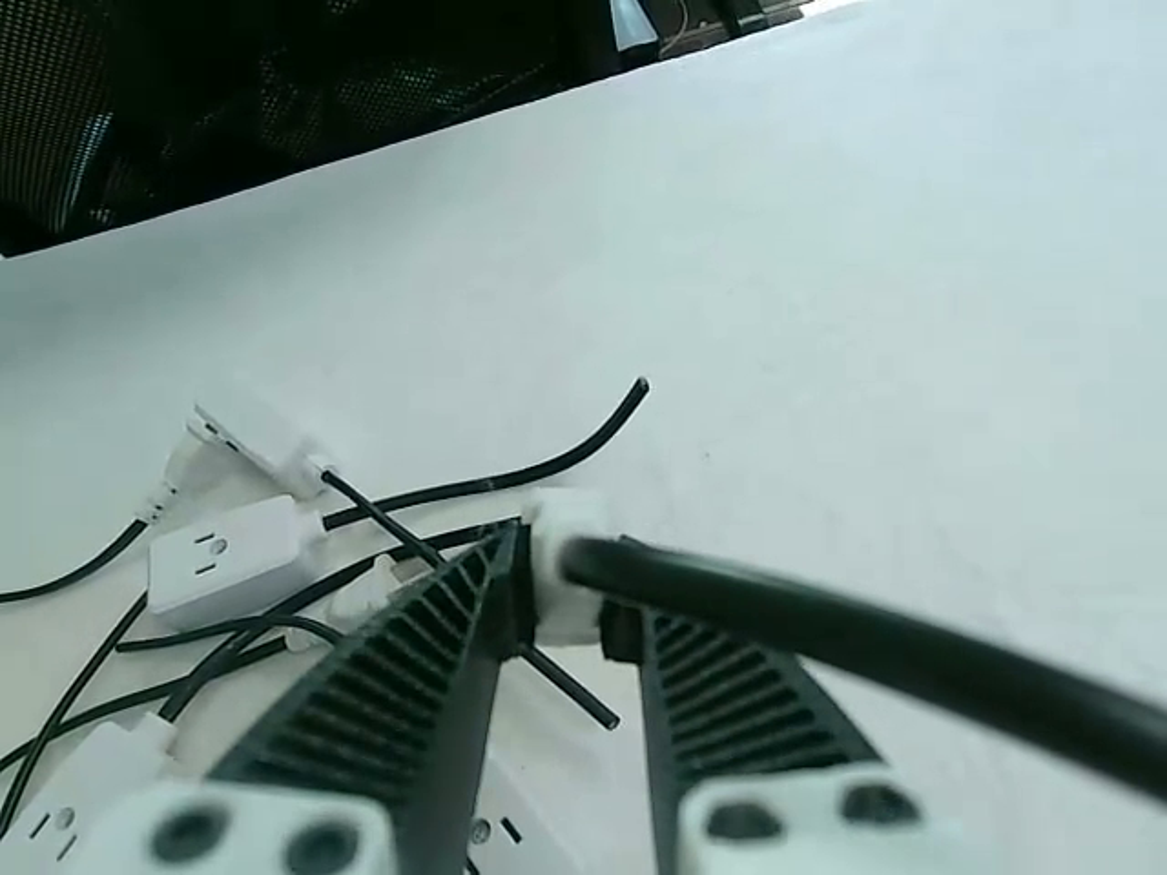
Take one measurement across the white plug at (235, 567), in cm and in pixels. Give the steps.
Actual size ≈ 3.4 cm
Endpoints: (218, 514), (250, 613)
Size in the image = sqrt((250 - 218)^2 + (613 - 514)^2) = 104 px
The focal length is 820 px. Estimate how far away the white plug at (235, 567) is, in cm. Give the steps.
Distance from the camera = focal length * actual size / size in the image = 820 * 3.4 / 104 = 26.8 cm
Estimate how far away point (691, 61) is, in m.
0.40
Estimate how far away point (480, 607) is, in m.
0.11
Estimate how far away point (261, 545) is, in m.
0.26
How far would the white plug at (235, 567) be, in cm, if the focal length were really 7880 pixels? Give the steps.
Distance from the camera = focal length * actual size / size in the image = 7880 * 3.4 / 104 = 257.6 cm
